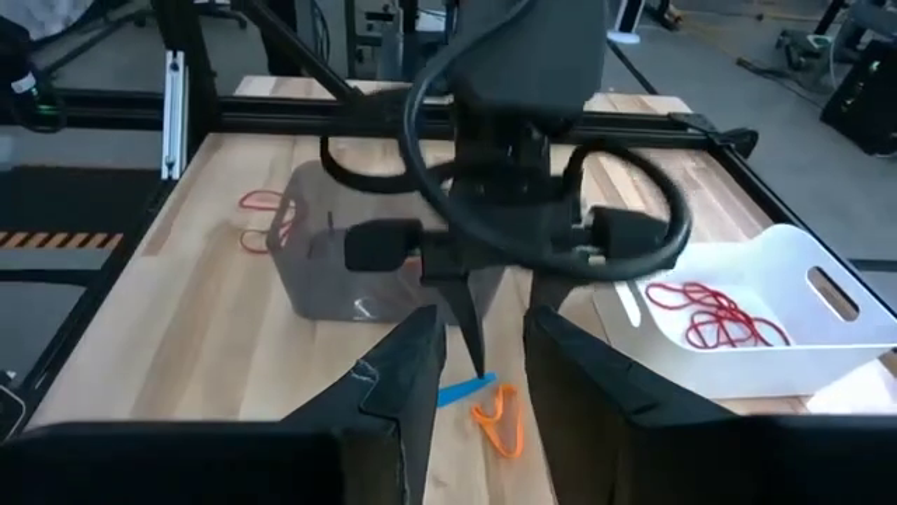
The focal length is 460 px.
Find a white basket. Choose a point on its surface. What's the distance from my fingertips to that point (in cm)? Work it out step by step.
Where the fingertips would meet: at (492, 327), depth ~ 10.9 cm
White basket: at (758, 268), depth ~ 44.8 cm
Ahead = object depth - fingertip depth = 44.8 - 10.9 = 33.9 cm
Right of the fingertips ~ 29.7 cm
Down from the fingertips ~ 0.0 cm
Distance = sqrt(ahead**2 + right**2 + down**2) = sqrt(33.9**2 + 29.7**2 + 0.0**2) = 45.1 cm
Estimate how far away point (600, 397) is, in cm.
6.7
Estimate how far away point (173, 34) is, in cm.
52.9
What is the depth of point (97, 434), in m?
0.035
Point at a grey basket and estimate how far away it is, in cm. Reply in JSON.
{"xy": [334, 293], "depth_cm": 37.3}
